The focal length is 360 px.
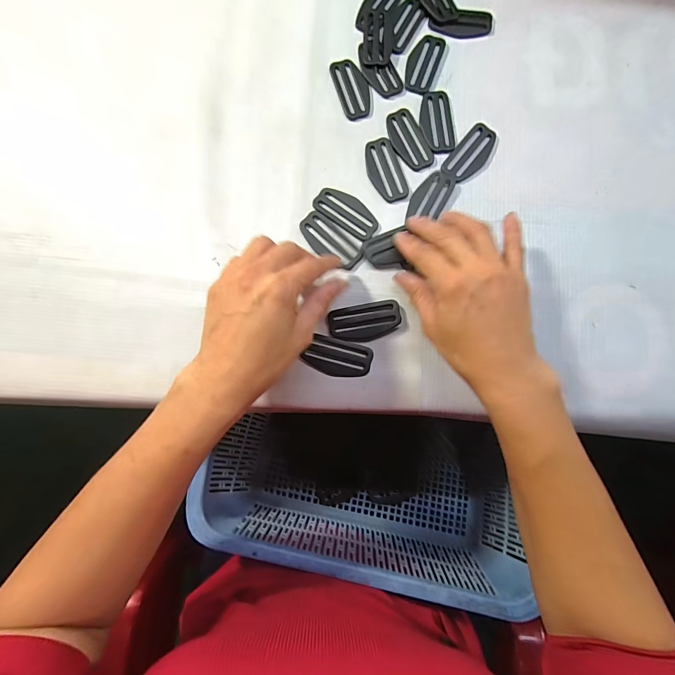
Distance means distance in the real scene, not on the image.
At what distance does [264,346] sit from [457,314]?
0.125m

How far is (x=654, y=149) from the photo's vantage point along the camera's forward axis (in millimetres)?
322

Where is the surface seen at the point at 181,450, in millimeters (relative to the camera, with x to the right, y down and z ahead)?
(-95, 69, 219)

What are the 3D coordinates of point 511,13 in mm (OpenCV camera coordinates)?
(166, -310, 344)

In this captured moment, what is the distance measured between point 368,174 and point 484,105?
12.7 centimetres

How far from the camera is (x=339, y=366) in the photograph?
11.69 inches

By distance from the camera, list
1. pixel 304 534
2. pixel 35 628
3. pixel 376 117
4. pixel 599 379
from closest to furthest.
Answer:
pixel 35 628, pixel 599 379, pixel 376 117, pixel 304 534

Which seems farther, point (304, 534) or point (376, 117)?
point (304, 534)

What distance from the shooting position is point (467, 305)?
231 mm

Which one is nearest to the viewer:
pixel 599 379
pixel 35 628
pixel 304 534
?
pixel 35 628

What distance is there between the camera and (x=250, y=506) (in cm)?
41.8

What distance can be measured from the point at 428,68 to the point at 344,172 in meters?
0.132

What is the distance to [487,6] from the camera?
346 millimetres

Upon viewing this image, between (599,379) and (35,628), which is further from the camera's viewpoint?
(599,379)

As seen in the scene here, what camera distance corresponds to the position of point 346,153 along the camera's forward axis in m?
0.324

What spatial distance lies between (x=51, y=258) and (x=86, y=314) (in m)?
0.061

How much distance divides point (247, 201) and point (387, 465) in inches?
13.50

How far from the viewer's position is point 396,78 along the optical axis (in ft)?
1.098

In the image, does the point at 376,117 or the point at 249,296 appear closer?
the point at 249,296

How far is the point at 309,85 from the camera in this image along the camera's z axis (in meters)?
0.337

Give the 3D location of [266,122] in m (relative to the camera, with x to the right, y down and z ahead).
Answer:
(-0.065, -0.198, 0.331)

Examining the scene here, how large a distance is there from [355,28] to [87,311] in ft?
1.174

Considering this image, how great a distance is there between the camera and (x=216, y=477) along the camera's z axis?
1.229ft
